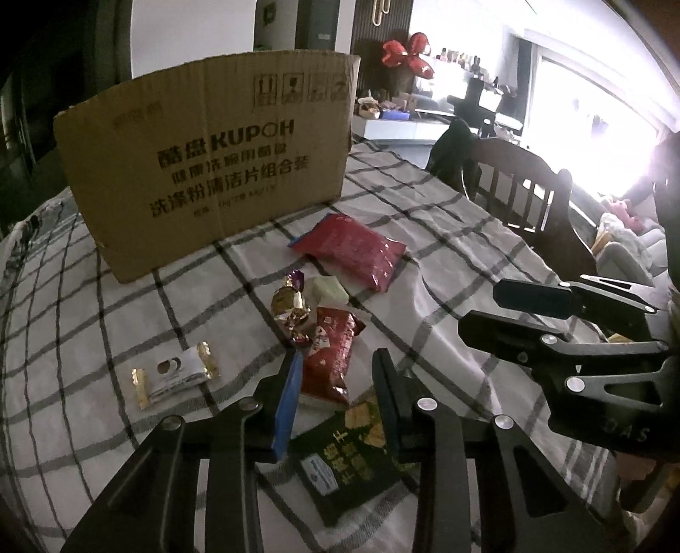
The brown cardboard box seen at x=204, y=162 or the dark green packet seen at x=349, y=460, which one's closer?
dark green packet

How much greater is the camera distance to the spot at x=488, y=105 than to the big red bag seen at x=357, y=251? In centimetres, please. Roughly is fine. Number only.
217

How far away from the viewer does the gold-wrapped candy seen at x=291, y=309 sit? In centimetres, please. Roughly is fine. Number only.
15

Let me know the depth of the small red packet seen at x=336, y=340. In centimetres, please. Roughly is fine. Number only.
14

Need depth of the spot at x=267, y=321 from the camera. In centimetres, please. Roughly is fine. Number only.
16

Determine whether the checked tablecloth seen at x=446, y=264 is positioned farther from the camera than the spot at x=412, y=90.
no

